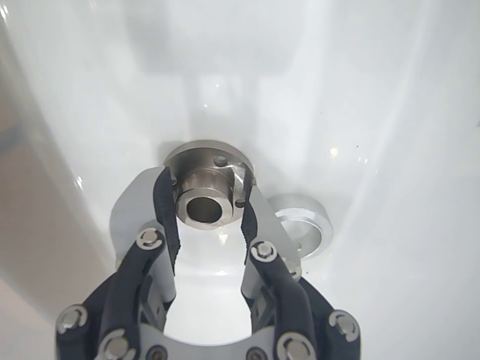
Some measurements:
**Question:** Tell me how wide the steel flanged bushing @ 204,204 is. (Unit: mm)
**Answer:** 41 mm

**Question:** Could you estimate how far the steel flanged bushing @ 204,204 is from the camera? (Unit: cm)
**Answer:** 12.4 cm

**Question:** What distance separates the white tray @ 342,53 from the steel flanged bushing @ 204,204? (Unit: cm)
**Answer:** 9.0 cm

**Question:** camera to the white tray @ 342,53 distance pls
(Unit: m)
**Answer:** 0.093 m

